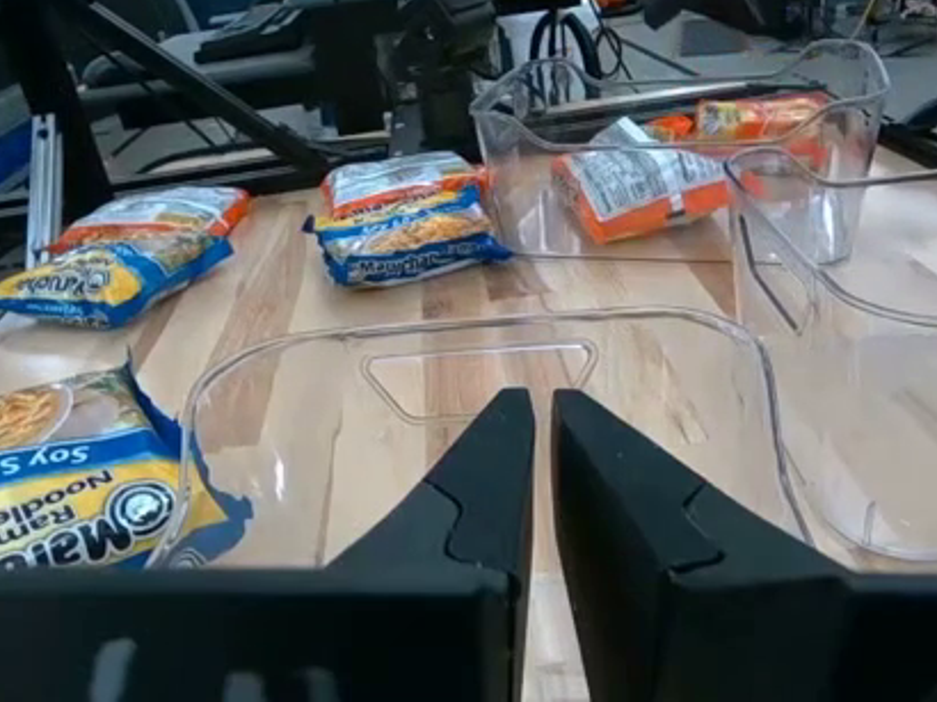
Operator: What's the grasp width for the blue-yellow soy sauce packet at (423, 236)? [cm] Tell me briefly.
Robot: Probably around 5.7 cm.
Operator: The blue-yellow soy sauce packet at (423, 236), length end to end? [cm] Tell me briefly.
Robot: Roughly 11.8 cm at its longest.
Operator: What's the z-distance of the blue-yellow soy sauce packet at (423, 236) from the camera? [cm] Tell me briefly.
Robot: Close to 51.4 cm.
